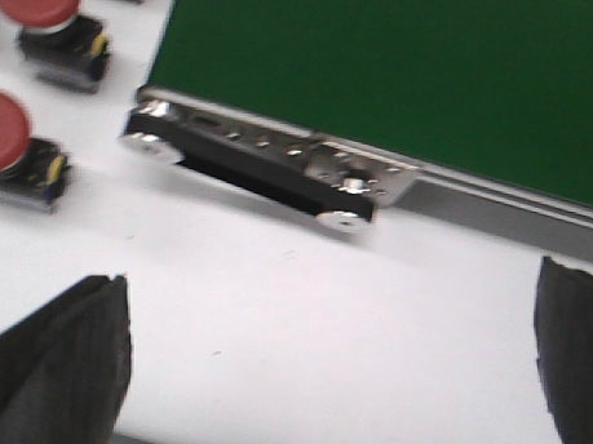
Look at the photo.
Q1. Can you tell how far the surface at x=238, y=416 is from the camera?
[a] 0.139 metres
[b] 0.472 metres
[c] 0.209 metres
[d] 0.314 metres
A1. d

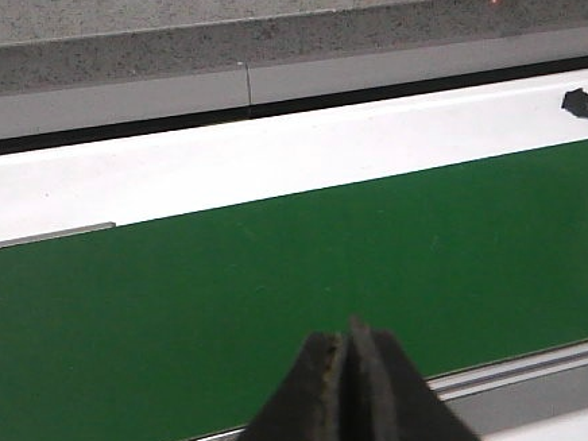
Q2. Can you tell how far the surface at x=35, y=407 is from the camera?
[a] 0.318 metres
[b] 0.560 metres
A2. a

